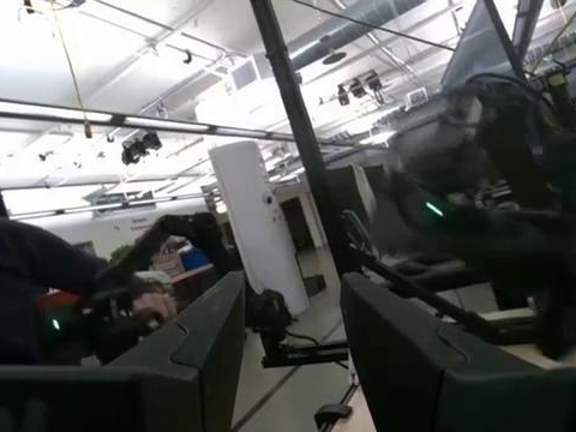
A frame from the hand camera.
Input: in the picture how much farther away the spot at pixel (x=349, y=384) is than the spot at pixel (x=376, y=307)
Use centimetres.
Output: Looks like 62.7 centimeters.
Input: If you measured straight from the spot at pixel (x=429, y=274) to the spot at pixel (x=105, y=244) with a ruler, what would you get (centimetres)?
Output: The distance is about 448.1 centimeters.
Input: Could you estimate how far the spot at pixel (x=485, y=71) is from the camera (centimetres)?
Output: It's roughly 110.5 centimeters from the lens.
